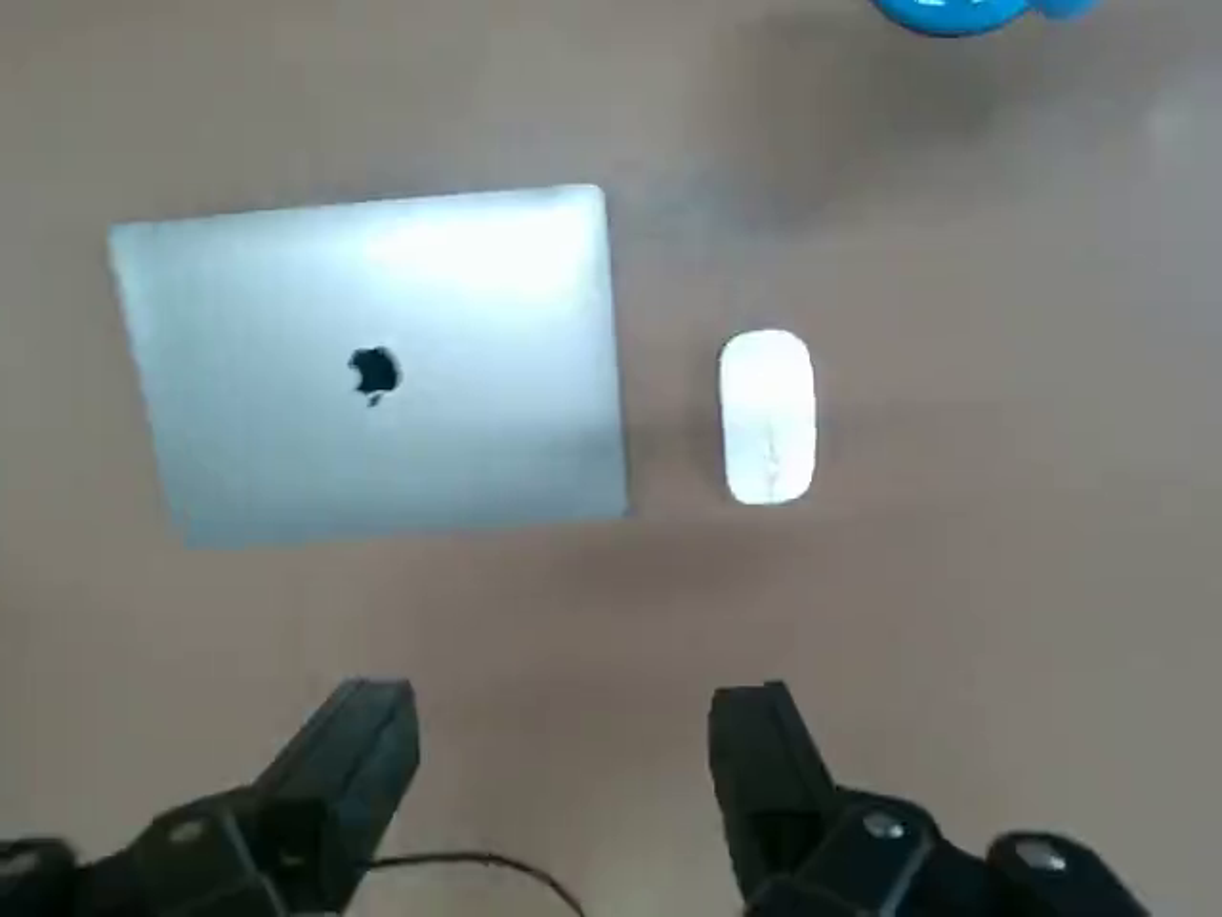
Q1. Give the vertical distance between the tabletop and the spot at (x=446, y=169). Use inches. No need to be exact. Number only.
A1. 0

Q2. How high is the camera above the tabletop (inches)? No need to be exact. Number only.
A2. 19

